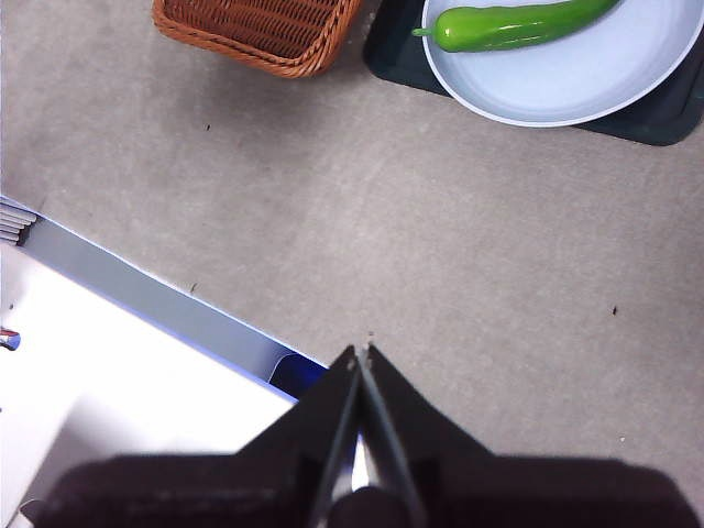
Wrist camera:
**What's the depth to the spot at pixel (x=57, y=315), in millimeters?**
Looks like 499 mm.

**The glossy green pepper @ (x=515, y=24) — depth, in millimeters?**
Roughly 368 mm.

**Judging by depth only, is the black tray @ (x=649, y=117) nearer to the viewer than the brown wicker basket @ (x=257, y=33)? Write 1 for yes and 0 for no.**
1

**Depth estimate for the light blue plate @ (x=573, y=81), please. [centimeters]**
About 37.7 cm.

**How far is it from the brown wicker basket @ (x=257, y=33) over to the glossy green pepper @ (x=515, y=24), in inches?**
Close to 9.6 in.

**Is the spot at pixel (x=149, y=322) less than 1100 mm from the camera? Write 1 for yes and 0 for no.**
1

